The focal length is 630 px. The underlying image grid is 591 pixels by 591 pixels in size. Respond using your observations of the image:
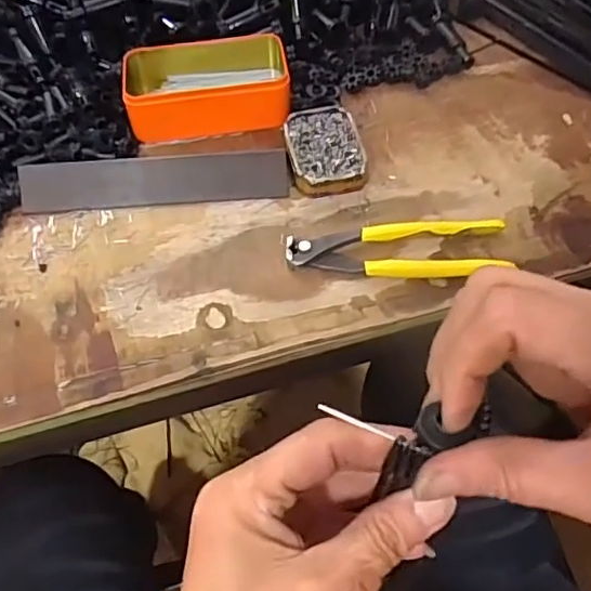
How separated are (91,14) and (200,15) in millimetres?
102

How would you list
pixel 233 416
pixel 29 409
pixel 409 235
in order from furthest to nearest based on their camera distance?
pixel 233 416, pixel 409 235, pixel 29 409

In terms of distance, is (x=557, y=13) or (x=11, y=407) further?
(x=557, y=13)

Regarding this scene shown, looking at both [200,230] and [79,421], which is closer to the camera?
[79,421]

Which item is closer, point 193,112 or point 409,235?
point 409,235

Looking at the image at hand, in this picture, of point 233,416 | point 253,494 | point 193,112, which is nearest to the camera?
point 253,494

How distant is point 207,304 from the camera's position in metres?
0.456

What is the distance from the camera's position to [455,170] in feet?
1.715

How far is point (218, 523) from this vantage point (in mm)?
217

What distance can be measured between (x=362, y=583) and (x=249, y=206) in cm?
35.4

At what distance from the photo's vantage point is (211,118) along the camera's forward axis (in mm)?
551

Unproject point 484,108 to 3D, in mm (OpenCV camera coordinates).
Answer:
(170, -168, 561)

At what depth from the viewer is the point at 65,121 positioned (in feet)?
1.786

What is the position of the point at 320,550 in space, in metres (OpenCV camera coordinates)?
(0.009, 0.088, 0.217)

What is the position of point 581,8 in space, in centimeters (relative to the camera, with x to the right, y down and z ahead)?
(26.7, -26.8, 58.2)

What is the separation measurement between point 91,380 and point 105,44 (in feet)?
1.113

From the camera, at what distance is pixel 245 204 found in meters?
0.515

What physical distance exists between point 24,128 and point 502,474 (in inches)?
19.27

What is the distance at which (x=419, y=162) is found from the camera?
0.530 m

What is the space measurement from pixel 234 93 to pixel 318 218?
5.51 inches

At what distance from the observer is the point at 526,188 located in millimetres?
507

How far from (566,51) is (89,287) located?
1.574 ft

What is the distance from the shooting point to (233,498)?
0.219m
